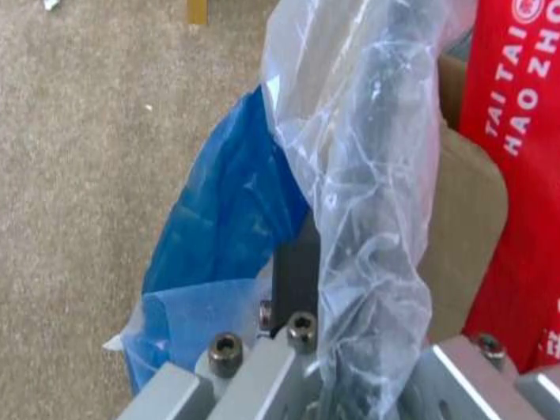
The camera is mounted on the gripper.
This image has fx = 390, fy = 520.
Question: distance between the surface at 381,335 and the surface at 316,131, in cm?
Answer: approximately 5.6 centimeters

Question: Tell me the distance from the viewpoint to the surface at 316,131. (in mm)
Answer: approximately 127 millimeters

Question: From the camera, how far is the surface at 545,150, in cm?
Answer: approximately 10.7 centimeters

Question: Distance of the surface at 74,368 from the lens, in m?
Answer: approximately 0.363 meters

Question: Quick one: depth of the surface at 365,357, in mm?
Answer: approximately 89 millimeters

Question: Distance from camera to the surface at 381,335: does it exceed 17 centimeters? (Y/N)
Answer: N

